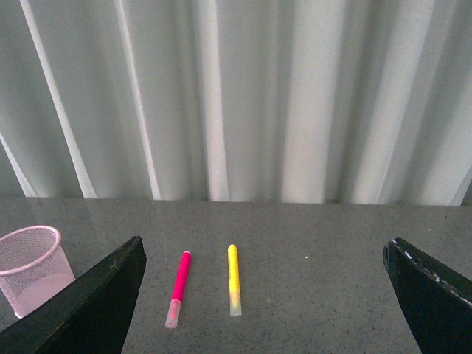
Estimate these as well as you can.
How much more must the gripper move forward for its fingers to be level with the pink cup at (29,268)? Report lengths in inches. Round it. around 7in
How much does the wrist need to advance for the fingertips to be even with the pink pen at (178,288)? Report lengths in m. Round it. around 0.22m
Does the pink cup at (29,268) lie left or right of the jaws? left
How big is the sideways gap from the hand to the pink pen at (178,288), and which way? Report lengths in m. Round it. left by 0.09m
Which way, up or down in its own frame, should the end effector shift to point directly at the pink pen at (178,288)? down
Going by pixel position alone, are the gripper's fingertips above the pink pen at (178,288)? yes
